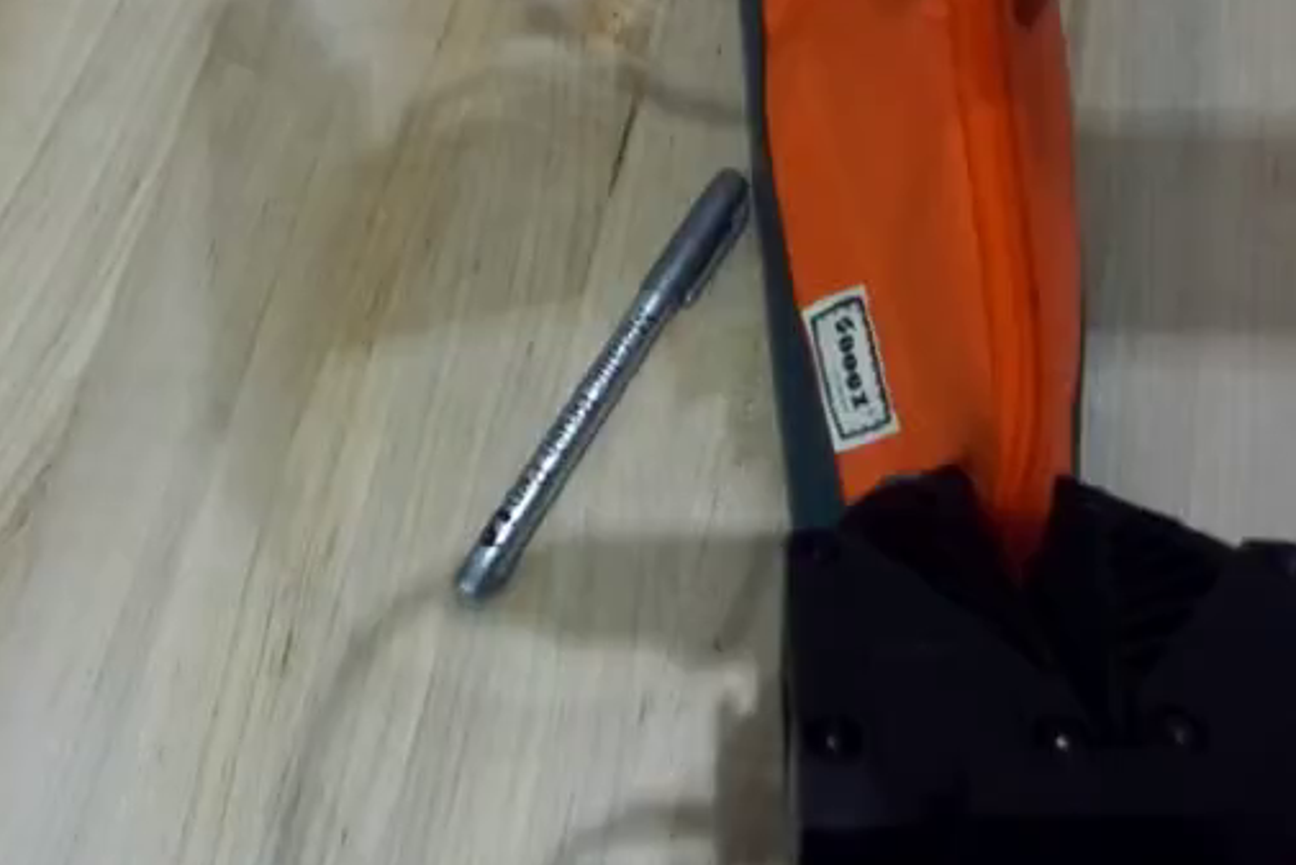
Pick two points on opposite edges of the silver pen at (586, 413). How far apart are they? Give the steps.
True span ≈ 14.4 cm
Edge pixels: (463, 599), (745, 176)
Span in pixels = √((745 − 463)² + (599 − 176)²) = 508 px
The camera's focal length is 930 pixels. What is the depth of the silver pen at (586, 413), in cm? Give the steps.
Distance from the camera = focal length × true span ÷ span in pixels = 930 × 14.4 ÷ 508 = 26.4 cm
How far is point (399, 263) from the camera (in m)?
0.281
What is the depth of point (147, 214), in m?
0.284
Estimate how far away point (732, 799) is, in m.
0.245
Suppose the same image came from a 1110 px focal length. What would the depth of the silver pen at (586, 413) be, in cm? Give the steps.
Distance from the camera = focal length × true span ÷ span in pixels = 1110 × 14.4 ÷ 508 = 31.5 cm
